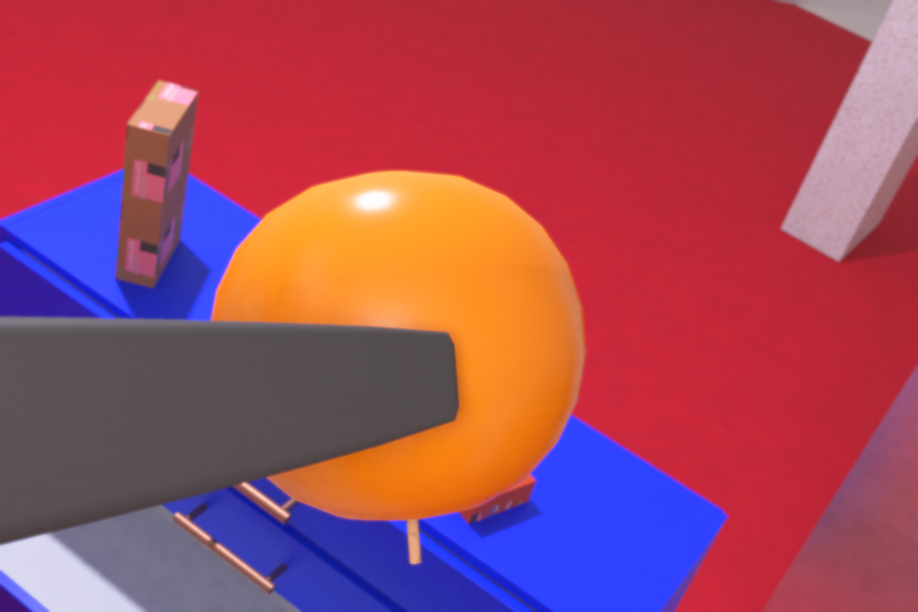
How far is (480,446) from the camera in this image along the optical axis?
0.724 ft

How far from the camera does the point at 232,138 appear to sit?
2.44 metres

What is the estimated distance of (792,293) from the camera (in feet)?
8.19

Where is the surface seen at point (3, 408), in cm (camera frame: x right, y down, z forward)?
(-6.2, 1.4, 15.9)

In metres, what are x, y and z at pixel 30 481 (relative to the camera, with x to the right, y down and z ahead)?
(-0.059, 0.024, 0.161)

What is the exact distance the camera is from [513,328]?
0.721 feet

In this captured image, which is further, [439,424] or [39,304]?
[39,304]

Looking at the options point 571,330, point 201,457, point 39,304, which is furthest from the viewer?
point 39,304

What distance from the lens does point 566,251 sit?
2.41m

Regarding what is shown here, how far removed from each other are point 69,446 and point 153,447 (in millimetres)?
12

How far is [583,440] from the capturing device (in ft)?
3.81

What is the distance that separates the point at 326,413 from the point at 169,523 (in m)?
1.22

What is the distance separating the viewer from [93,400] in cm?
16.7

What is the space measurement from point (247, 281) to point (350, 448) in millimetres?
50

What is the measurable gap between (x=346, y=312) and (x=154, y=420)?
0.05m

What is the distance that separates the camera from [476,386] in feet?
0.71

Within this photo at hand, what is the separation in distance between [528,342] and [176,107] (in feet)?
3.15

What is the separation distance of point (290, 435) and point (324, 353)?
0.57 inches

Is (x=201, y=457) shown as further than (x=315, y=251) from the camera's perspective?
No

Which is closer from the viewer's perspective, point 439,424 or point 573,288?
point 439,424

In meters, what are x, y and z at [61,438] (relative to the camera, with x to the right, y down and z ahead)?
(-0.056, 0.019, 0.164)

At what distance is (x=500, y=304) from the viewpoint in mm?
219

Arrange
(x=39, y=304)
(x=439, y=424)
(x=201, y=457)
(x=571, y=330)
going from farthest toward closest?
(x=39, y=304) → (x=571, y=330) → (x=439, y=424) → (x=201, y=457)
